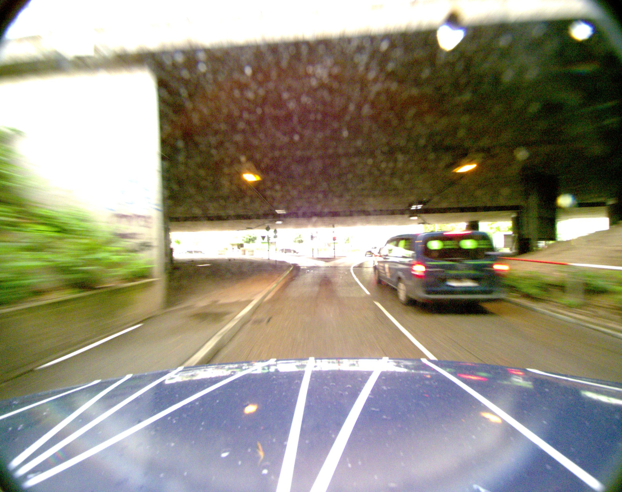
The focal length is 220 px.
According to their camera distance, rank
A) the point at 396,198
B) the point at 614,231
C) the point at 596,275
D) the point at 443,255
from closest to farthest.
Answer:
the point at 443,255 < the point at 596,275 < the point at 614,231 < the point at 396,198

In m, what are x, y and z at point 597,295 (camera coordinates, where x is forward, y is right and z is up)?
(4.27, 5.59, -0.92)

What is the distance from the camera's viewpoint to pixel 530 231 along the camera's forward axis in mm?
8546

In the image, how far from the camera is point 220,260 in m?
25.2

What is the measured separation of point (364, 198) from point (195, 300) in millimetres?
10146

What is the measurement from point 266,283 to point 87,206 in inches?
233

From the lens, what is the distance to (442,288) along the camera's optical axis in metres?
4.50

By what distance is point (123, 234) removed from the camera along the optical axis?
468 cm

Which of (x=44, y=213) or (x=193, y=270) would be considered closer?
(x=44, y=213)

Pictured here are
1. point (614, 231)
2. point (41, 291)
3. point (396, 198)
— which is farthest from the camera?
point (396, 198)

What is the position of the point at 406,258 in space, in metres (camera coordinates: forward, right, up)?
(5.22, 2.26, -0.24)

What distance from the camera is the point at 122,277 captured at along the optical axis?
4.20 m

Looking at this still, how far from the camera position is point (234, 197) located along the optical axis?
11854mm

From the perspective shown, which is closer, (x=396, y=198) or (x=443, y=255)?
(x=443, y=255)

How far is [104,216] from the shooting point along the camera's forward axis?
186 inches

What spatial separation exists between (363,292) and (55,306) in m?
7.21

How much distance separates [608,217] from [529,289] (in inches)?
741

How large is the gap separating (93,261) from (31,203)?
3.04m

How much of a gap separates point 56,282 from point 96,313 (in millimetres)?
877

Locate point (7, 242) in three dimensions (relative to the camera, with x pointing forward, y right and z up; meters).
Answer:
(3.59, -5.01, 0.09)

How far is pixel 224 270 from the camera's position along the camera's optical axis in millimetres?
14700

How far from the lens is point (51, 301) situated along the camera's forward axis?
3128mm
